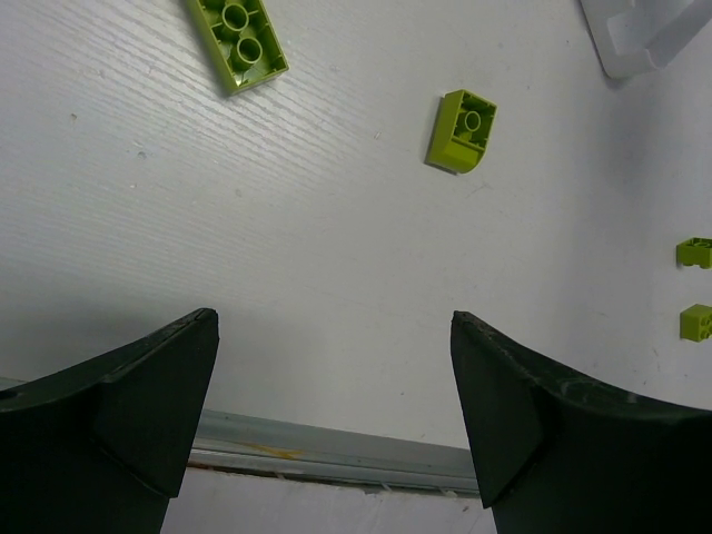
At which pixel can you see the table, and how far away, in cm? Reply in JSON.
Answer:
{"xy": [334, 323], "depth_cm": 29.9}

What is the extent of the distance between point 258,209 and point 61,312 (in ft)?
0.389

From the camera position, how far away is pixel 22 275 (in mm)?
217

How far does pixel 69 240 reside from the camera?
0.732 feet

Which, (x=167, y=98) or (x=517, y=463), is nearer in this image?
(x=517, y=463)

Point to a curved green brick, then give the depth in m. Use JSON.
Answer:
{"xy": [463, 131], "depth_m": 0.294}

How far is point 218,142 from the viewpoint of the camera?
0.806ft

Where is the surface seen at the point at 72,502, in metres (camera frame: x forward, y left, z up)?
(0.075, 0.047, -0.040)

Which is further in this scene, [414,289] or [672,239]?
[672,239]

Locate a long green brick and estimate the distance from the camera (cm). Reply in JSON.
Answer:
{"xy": [236, 39], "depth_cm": 22.9}

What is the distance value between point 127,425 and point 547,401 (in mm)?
83

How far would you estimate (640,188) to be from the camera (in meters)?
0.416

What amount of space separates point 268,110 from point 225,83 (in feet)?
0.090

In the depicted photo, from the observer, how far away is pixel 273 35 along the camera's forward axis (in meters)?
0.226

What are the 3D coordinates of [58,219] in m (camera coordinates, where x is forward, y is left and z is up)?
(0.219, 0.147, 0.026)

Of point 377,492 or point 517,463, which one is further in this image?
point 377,492

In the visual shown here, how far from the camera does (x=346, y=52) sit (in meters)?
0.268

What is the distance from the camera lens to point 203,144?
24.2 centimetres

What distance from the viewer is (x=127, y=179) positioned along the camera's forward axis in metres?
0.229

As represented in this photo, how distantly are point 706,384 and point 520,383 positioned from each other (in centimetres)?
63.2
